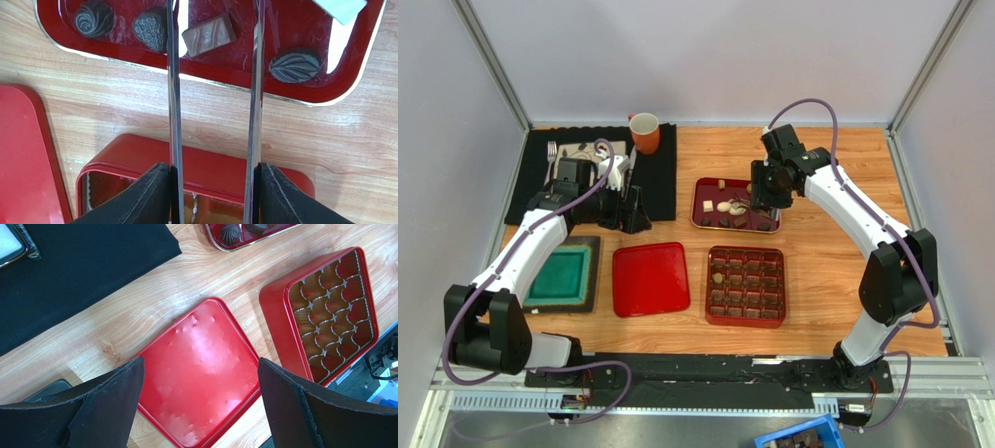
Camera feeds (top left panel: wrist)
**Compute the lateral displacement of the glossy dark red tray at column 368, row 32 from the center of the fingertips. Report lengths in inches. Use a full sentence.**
For the fingers to line up with the glossy dark red tray at column 368, row 32, the hand should shift 3.9 inches to the right.

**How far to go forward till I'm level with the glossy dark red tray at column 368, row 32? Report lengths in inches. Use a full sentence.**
Measured along the approach axis, the fingertips are short of the glossy dark red tray at column 368, row 32 by 4.3 inches.

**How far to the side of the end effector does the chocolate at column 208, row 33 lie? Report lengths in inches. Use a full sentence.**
To be in line with the chocolate at column 208, row 33, the fingertips should slide 0.1 inches to the left.

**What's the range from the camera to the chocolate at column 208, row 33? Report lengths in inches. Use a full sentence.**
Looking through the camera, the chocolate at column 208, row 33 is about 9.7 inches away.

